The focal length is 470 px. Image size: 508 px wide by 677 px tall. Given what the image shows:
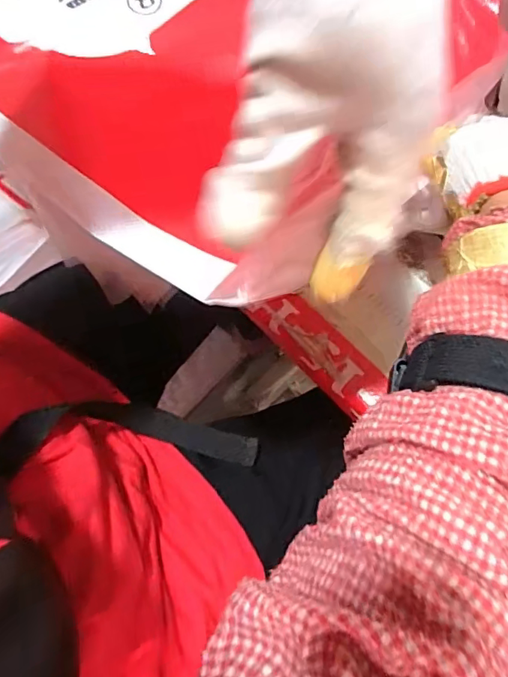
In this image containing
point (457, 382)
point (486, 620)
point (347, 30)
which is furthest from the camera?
point (457, 382)

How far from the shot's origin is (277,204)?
15.4 centimetres

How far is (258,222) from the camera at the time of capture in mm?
159

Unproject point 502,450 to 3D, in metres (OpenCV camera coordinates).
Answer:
(0.086, 0.037, 0.150)

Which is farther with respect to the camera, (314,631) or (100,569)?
(100,569)

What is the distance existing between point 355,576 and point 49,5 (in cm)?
51.8

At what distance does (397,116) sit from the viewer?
0.434 ft

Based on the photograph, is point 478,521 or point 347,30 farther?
point 478,521

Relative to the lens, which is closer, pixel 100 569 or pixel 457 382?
pixel 457 382

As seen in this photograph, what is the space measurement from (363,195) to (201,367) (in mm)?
797

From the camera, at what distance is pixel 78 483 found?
33.5cm

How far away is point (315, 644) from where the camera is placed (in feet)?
0.477

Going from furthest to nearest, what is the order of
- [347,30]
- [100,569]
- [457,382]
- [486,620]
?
1. [100,569]
2. [457,382]
3. [486,620]
4. [347,30]

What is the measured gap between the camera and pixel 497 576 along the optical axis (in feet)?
0.452

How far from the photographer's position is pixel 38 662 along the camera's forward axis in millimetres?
209

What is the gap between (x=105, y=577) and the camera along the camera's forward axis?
0.319m

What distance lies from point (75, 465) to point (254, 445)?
0.158 m

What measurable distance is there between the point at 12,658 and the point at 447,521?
0.162 m

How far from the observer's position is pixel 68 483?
0.333 meters

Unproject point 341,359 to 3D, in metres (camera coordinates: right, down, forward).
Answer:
(0.066, 0.012, 0.322)

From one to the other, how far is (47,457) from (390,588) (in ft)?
0.813

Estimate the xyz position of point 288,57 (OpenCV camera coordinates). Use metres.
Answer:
(0.011, -0.079, 0.124)

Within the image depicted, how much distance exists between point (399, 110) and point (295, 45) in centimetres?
3.6
